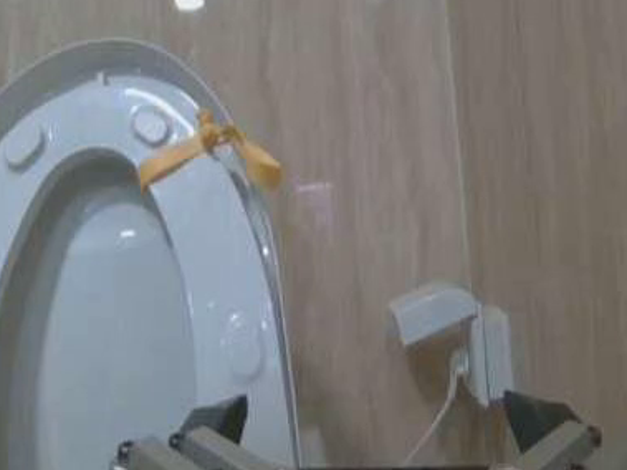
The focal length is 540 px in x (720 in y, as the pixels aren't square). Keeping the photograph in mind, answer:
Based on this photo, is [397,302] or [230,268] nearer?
[230,268]

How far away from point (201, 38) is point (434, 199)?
1.377ft

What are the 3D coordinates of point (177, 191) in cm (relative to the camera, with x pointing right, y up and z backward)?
(-13.6, 3.3, -55.4)

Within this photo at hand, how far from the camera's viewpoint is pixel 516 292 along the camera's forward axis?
76.2cm

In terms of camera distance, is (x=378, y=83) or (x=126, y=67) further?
(x=378, y=83)

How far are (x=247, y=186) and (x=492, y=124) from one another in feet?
1.451

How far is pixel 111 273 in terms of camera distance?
584mm

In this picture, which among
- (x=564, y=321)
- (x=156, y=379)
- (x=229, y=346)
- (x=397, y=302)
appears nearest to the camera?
(x=229, y=346)

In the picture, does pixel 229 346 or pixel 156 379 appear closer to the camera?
pixel 229 346

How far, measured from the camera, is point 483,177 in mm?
847

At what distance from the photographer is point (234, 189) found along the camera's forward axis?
54.9 centimetres

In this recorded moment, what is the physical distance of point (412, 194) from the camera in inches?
33.63

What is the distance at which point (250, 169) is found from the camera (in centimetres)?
54.5

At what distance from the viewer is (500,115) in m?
0.775

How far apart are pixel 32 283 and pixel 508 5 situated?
635mm

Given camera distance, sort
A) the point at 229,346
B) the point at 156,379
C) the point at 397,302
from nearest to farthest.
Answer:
the point at 229,346 → the point at 156,379 → the point at 397,302

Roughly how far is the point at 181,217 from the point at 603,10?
0.445 m

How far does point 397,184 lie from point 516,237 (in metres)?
0.200

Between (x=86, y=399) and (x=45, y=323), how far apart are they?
0.074 m

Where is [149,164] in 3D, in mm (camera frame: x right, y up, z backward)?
(-166, 54, -561)

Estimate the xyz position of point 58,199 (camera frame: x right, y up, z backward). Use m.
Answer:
(-0.264, 0.028, -0.579)

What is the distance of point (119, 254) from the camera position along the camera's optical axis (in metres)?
0.587

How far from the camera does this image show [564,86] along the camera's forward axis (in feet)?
1.935
